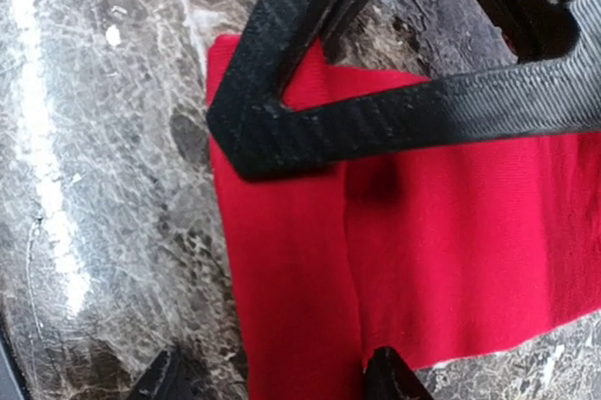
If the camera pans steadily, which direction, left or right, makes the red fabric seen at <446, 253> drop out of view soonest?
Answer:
left
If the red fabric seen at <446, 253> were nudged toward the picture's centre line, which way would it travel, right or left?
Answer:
left
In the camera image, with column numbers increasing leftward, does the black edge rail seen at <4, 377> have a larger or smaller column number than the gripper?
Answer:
larger
